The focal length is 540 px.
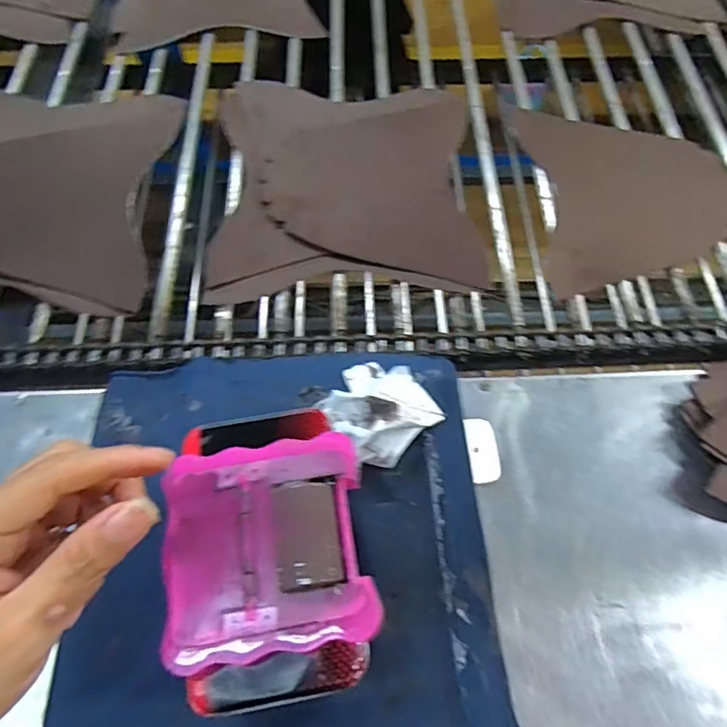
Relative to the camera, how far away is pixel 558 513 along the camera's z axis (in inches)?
16.92

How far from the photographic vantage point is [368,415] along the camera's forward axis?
413mm

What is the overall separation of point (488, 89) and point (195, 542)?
62.0 centimetres

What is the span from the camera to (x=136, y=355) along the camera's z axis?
1.671 ft

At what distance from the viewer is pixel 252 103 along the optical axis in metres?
0.63

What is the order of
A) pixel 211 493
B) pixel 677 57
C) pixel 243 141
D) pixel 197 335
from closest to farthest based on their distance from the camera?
pixel 211 493, pixel 197 335, pixel 243 141, pixel 677 57

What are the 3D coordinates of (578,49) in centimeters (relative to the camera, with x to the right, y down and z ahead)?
(28.7, -41.9, 69.0)

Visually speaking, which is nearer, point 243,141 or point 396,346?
point 396,346

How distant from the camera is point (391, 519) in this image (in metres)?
0.42

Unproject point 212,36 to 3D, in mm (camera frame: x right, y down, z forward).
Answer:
(-199, -430, 688)

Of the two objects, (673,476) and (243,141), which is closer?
(673,476)

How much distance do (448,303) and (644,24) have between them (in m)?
0.56

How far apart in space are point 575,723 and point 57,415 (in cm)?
45.2

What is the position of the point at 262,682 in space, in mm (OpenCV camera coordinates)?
(-54, 171, 302)

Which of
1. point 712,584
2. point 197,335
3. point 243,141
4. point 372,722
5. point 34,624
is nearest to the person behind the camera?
point 34,624

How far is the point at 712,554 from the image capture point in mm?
416

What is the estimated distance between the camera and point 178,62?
67.8cm

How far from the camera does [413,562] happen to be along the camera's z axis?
1.338 feet

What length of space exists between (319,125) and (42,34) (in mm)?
535

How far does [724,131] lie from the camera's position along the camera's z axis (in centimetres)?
62.4

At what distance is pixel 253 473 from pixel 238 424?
6.4cm

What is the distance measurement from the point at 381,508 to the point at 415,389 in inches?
4.08

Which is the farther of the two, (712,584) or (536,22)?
(536,22)
